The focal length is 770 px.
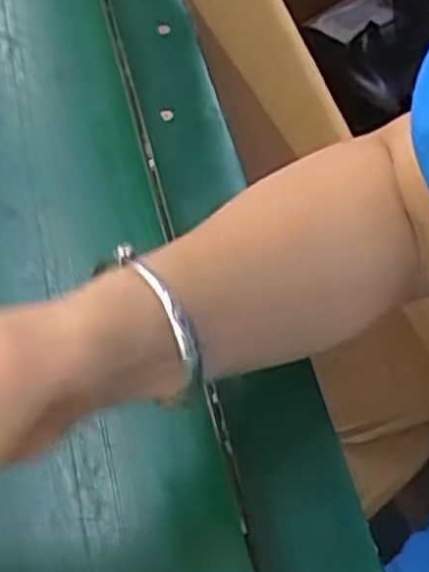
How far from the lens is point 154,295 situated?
26.6cm

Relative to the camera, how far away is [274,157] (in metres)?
0.556

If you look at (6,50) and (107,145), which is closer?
(107,145)

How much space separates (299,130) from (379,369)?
0.567ft

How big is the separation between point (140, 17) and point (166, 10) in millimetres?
22

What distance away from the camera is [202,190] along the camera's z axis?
46.0 centimetres

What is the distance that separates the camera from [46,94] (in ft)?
1.730

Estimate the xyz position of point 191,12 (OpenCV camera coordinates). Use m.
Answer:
(-0.016, -0.187, 0.571)

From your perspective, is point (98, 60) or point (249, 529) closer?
point (249, 529)

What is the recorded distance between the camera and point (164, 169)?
48.3 centimetres

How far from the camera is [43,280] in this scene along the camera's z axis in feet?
1.399

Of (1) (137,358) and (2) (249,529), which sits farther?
(2) (249,529)

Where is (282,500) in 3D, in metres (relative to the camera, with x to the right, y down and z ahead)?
(0.031, 0.099, 0.343)

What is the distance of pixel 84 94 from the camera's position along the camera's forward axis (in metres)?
0.526

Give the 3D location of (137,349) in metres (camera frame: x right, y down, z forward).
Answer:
(-0.026, 0.022, 0.263)

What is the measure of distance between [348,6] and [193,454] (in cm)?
52.8

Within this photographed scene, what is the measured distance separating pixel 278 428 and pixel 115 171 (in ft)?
0.657

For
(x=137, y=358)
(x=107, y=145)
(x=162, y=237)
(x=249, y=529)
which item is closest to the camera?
(x=137, y=358)

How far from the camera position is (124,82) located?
1.753 feet

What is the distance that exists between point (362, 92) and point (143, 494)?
43.5cm

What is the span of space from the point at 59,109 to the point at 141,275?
277 mm

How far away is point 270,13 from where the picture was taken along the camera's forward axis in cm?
53.2

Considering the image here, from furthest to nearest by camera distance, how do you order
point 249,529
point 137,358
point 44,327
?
point 249,529 > point 137,358 > point 44,327
